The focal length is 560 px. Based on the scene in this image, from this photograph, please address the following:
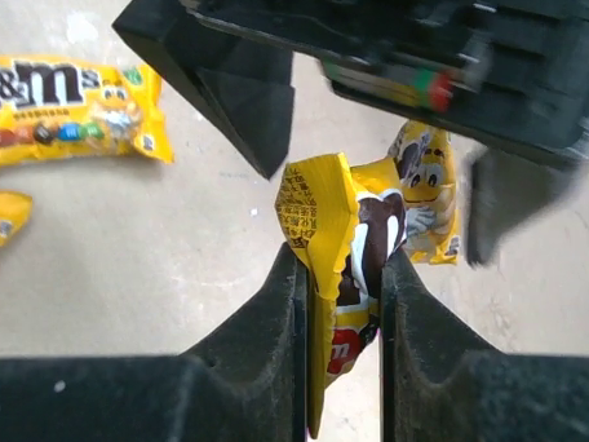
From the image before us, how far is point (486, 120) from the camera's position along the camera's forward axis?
0.365 ft

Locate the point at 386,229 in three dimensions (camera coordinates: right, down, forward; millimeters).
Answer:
(21, 2, 128)

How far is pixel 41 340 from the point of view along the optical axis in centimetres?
29.8

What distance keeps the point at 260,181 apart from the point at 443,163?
9.30 inches

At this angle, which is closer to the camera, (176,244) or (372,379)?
(176,244)

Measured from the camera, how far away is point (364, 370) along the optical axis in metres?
0.395

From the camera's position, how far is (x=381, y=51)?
0.369ft

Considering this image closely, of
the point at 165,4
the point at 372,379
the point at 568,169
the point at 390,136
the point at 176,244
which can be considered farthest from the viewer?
the point at 390,136

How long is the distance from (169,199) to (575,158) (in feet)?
0.905

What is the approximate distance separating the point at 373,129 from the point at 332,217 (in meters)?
0.339

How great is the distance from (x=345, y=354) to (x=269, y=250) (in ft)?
0.816

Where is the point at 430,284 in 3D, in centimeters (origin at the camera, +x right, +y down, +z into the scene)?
(11.0, 5.1, 44.4)

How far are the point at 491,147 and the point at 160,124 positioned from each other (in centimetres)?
25.1

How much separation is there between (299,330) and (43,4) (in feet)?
1.027

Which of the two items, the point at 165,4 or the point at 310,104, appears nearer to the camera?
the point at 165,4

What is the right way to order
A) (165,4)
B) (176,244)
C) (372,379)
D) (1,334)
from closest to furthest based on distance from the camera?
1. (165,4)
2. (1,334)
3. (176,244)
4. (372,379)

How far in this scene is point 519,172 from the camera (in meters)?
0.123

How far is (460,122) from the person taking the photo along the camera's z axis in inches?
4.46

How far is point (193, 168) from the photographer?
358 millimetres

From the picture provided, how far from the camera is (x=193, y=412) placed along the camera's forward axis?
0.040 m

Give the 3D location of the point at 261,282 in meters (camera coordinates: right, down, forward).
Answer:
(-0.020, 0.039, 0.367)

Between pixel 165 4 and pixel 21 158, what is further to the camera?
pixel 21 158

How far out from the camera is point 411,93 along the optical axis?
116 mm
